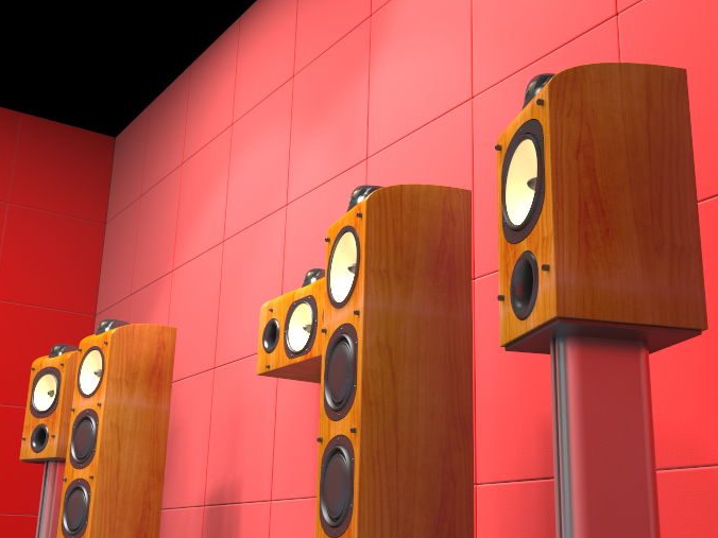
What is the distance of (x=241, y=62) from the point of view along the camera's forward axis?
387 centimetres

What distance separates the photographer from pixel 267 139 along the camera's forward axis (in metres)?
3.52

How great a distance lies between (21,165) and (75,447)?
2374 millimetres

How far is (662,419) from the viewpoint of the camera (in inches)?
69.7

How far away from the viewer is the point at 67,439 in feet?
10.8

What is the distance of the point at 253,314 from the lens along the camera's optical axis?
334 centimetres

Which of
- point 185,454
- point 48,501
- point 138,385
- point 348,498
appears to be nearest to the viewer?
point 348,498

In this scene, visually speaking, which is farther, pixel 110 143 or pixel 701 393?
pixel 110 143

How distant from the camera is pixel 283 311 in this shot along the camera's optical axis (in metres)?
2.66

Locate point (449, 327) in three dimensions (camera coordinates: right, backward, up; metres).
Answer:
(0.17, -1.78, -0.11)

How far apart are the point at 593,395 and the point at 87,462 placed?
1.98m

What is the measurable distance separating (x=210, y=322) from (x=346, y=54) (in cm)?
118

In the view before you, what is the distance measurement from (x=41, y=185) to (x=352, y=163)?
2518 mm

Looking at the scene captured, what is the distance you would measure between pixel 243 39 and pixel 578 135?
279 cm

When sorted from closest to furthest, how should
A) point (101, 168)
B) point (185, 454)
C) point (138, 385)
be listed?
point (138, 385)
point (185, 454)
point (101, 168)

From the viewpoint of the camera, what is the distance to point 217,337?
3.56 m

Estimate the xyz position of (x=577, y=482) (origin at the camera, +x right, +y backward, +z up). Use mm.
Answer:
(294, -1256, -287)

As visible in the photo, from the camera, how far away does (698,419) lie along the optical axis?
1.70m

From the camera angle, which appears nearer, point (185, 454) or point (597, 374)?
point (597, 374)

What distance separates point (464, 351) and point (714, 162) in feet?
1.97

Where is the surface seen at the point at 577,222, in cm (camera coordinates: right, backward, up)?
(30, -128, 6)

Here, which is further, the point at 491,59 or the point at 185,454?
the point at 185,454

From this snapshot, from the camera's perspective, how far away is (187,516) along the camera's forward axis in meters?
3.49
